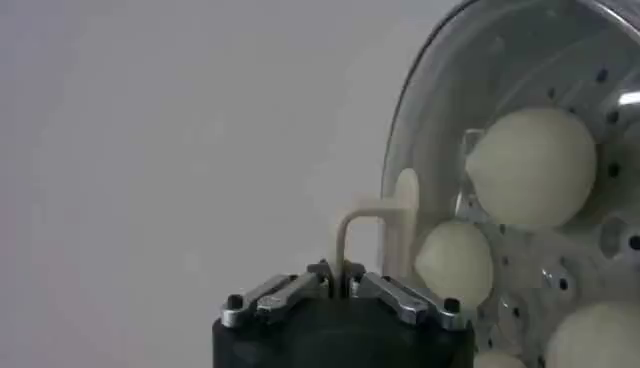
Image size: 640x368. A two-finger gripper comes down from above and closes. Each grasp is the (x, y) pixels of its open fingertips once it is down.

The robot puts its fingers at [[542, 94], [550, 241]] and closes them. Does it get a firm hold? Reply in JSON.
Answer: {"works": true}

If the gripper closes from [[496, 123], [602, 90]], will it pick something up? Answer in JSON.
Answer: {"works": false, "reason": "slips"}

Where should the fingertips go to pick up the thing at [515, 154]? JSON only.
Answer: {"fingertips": [[533, 101], [533, 239]]}

